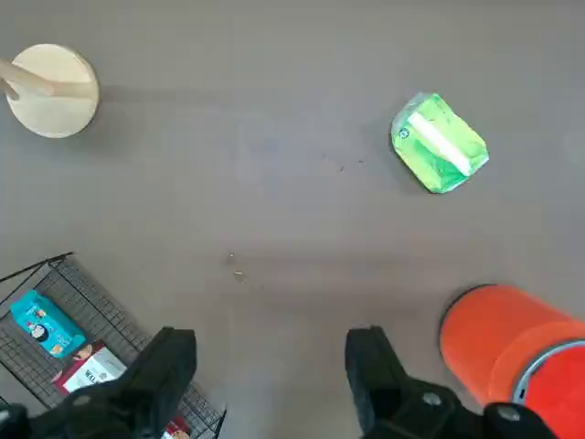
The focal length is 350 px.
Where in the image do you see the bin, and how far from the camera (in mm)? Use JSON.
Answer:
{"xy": [503, 337], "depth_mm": 459}

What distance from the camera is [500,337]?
463 mm

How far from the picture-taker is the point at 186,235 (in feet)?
1.995

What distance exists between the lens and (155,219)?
60.7cm

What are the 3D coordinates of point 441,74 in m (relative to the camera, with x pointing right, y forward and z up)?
(0.238, 0.571, 0.242)

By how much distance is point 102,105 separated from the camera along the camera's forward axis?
1.932 ft

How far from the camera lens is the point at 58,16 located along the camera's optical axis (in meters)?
0.575

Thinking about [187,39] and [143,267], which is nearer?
[187,39]

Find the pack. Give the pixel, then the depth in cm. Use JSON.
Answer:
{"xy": [439, 144], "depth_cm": 52.5}

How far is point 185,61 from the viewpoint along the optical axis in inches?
22.75

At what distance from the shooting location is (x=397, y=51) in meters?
0.569

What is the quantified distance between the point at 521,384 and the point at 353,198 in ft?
1.115

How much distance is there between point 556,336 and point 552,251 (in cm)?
23.4

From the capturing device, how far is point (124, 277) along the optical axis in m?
0.619

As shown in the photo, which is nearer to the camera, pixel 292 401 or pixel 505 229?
pixel 505 229

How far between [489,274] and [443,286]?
0.263ft

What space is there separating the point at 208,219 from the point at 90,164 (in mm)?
224

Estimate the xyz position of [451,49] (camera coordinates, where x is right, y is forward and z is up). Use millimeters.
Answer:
(252, 567, 280)

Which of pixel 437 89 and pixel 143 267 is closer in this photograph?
pixel 437 89
